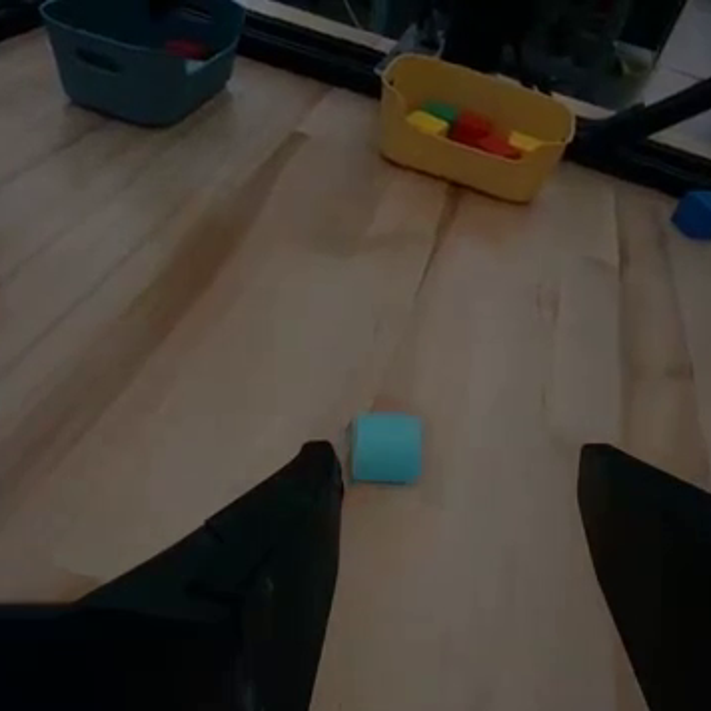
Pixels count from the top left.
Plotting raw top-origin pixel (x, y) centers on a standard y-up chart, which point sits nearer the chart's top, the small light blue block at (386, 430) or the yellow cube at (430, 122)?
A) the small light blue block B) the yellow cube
A)
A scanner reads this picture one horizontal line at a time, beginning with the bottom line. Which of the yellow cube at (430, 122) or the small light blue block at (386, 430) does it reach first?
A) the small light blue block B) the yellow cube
A)
